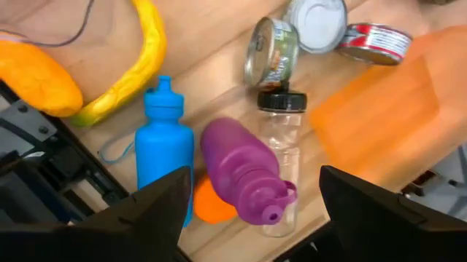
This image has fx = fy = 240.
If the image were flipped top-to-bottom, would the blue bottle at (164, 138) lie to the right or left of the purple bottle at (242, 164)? left
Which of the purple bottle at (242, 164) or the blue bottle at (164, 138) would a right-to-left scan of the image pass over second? the blue bottle
